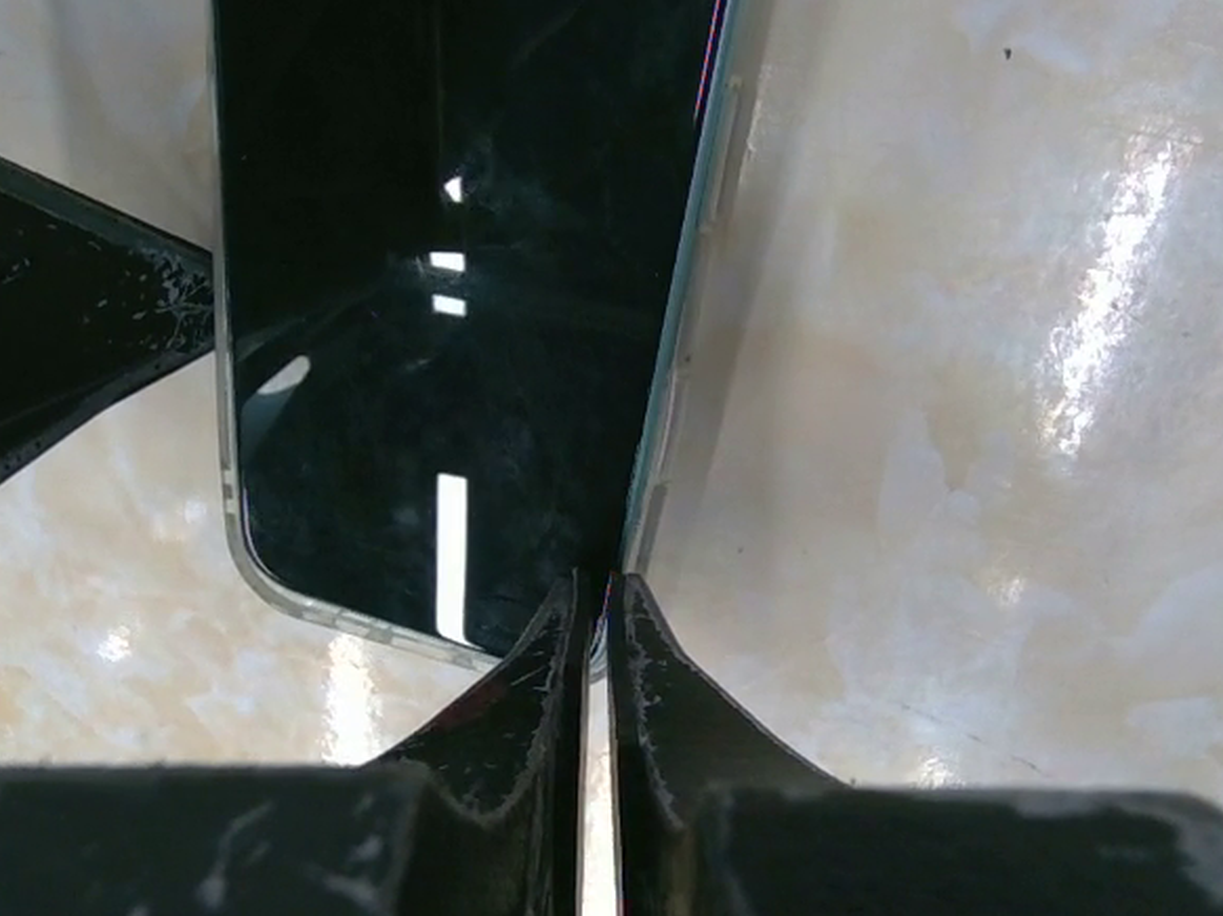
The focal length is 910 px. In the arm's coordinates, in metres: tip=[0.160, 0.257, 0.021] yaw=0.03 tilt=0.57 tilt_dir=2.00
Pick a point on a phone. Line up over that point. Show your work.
Phone: pixel (471, 110)
Going straight down, the gripper lands at: (620, 558)
Error right in the picture ≈ -0.019 m
Error up in the picture ≈ 0.074 m
Picture right, in the arm's axes = (cos(yaw), sin(yaw)) = (cos(0.03), sin(0.03)) = (1.000, 0.030)
Picture up, in the arm's axes = (-sin(yaw), cos(yaw)) = (-0.030, 1.000)
Move = error right × picture right + error up × picture up = -0.019 × (1.000, 0.030) + 0.074 × (-0.030, 1.000) = (-0.021, 0.073) m
Goal = tip + move = (0.160, 0.257) + (-0.021, 0.073) = (0.139, 0.330) m
Distance to move = √((-0.021)² + 0.073²) = 0.076 m
Lined up before the move (within 0.02 m)? 0.076 ≥ 0.02, so no
